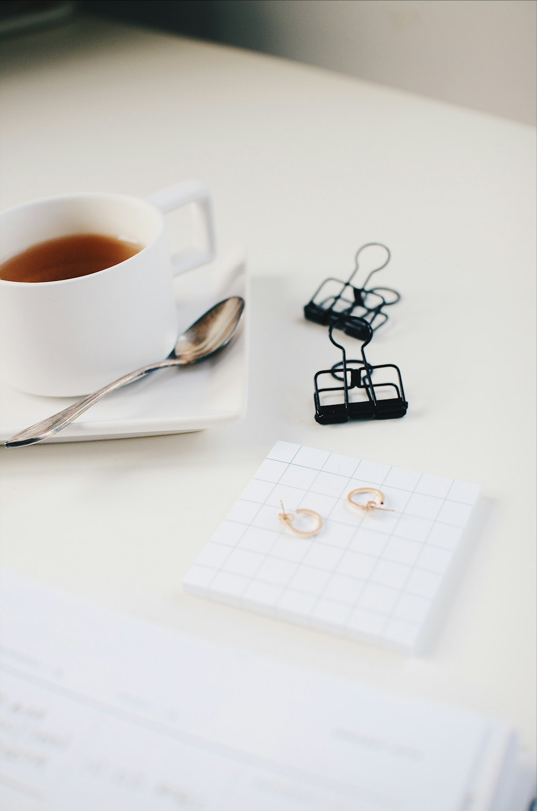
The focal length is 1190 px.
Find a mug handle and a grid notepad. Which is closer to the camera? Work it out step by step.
Mug handle: at (198, 221), depth ≈ 45.1 cm
Grid notepad: at (346, 549), depth ≈ 35.0 cm
Depths: 35.0 < 45.1
Closer: grid notepad
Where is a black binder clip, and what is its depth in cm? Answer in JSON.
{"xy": [357, 382], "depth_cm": 41.2}
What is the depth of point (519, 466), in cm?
38.1
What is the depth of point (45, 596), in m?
0.341
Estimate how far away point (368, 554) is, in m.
0.348
